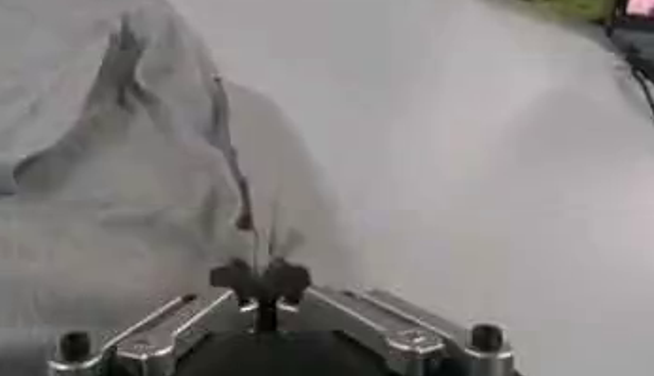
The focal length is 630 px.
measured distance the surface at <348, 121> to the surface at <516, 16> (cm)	39
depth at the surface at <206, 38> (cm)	45
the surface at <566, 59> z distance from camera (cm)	64
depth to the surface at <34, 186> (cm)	28
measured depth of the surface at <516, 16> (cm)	72
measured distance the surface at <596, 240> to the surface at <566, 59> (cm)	30
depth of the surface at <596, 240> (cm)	40
